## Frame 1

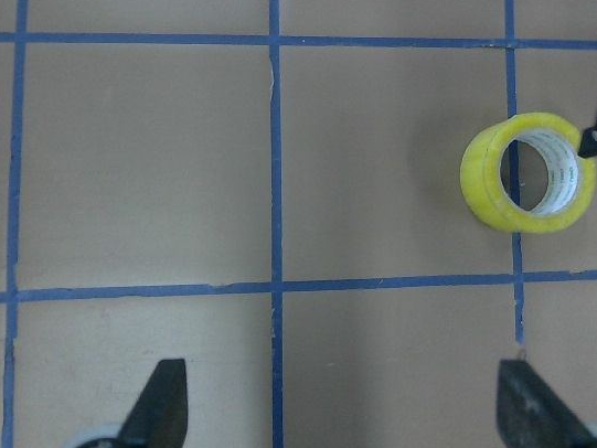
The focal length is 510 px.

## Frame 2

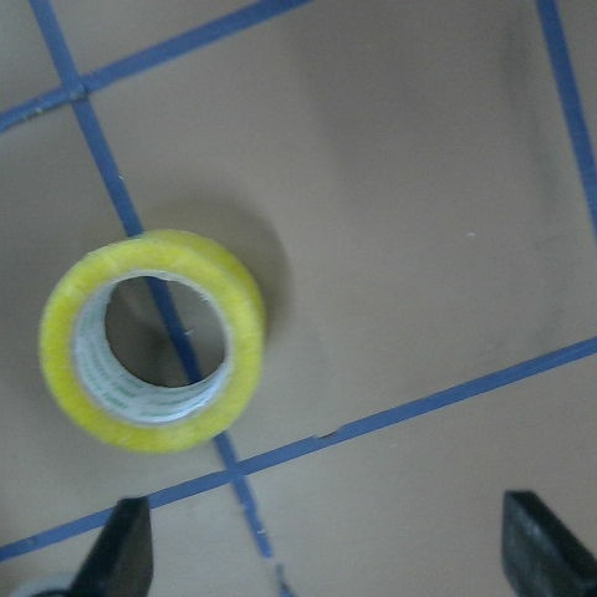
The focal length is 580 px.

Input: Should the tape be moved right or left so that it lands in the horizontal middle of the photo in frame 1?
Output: Left
